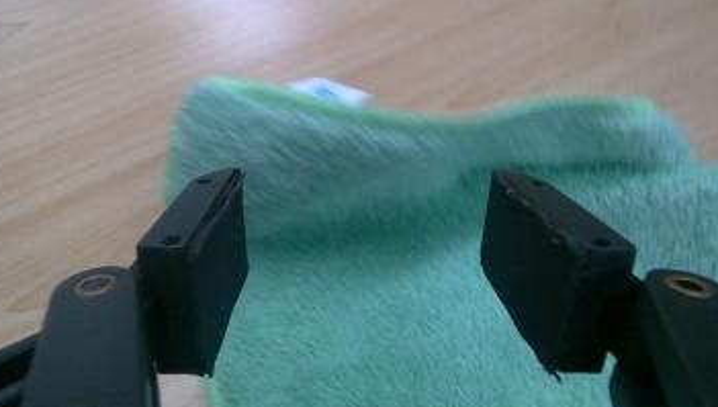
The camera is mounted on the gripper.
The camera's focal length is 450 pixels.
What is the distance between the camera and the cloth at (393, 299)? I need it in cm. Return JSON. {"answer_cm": 17.8}
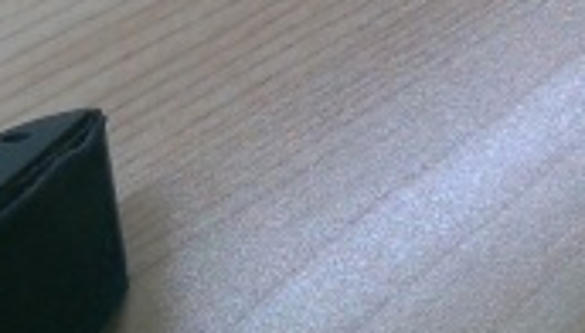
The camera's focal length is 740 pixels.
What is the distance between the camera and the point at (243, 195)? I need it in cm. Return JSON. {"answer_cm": 10.5}
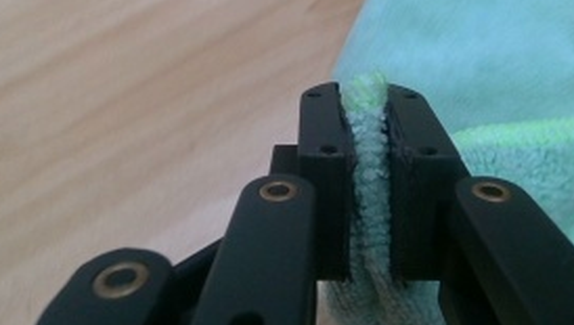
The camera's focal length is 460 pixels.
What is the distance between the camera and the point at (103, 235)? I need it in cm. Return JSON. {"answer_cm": 18.5}
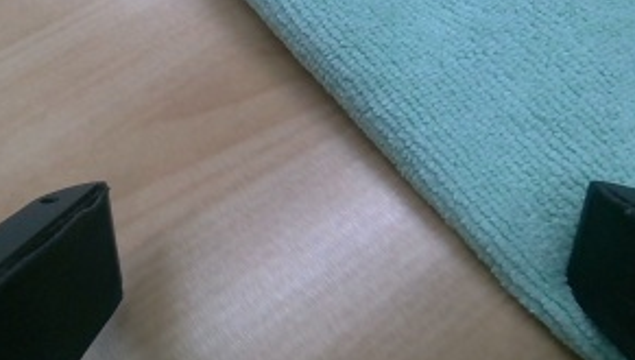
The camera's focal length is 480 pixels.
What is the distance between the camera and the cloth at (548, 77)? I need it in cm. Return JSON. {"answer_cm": 10.7}
